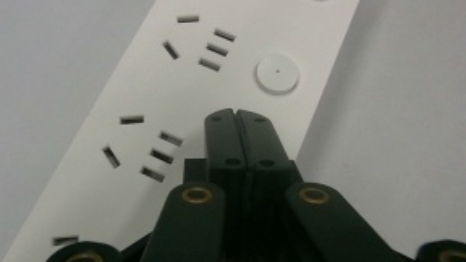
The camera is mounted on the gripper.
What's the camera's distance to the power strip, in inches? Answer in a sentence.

The power strip sits about 4.9 inches away.

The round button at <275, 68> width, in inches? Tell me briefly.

roughly 0.6 inches

